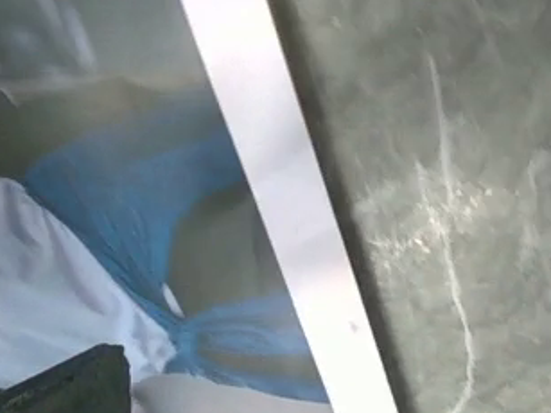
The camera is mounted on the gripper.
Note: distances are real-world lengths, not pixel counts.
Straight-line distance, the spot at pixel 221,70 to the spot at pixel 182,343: 7 centimeters.
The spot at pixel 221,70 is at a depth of 16 centimeters.
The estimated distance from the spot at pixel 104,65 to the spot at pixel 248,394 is 8 centimeters.
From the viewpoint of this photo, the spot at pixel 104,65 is 17 centimeters away.
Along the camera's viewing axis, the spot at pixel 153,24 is 16 centimeters out.
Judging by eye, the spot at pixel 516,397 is 17 centimeters from the camera.
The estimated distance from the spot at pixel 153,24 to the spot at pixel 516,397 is 11 centimeters.
